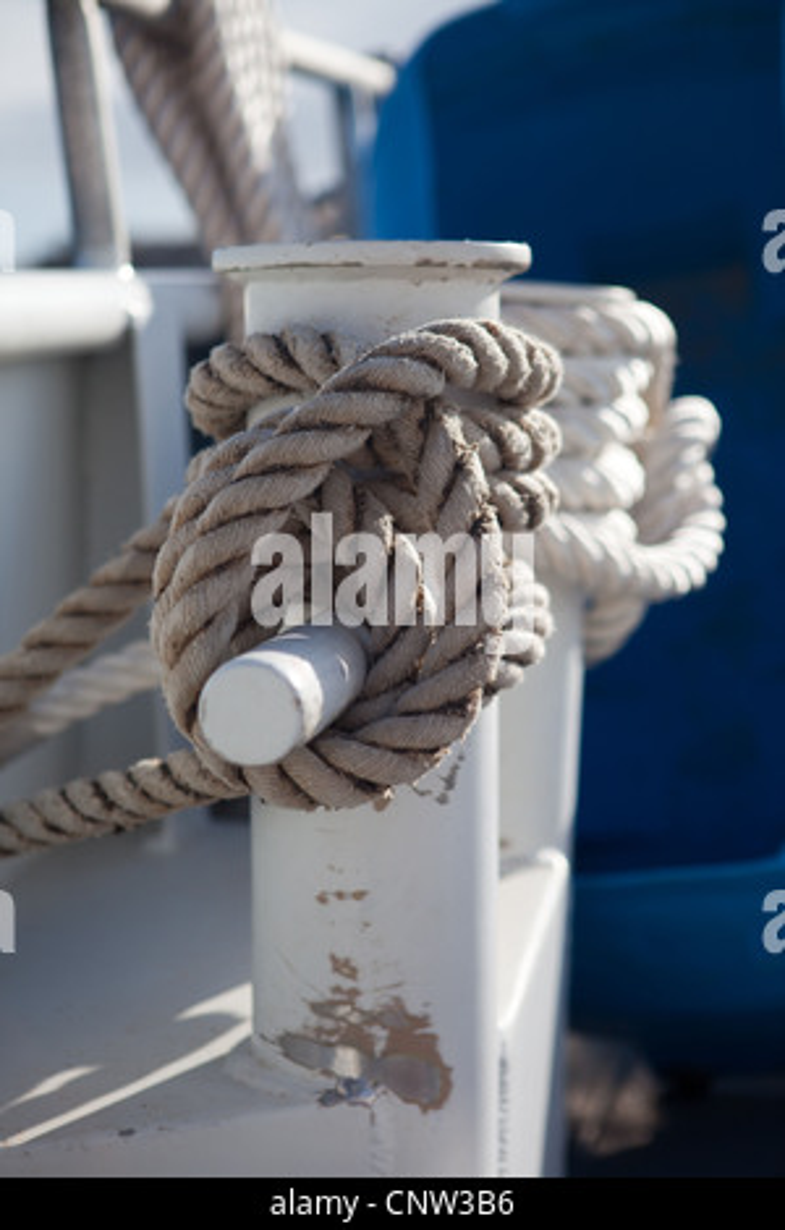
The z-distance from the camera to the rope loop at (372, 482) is 1.19 meters.
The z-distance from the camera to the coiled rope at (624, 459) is 1.64 meters.
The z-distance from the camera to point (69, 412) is 1.78 meters.
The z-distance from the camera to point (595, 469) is 1.59 meters.
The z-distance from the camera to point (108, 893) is 1.65 meters.
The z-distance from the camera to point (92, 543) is 1.81 meters.
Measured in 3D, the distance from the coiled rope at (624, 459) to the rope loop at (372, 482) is 0.49 meters.
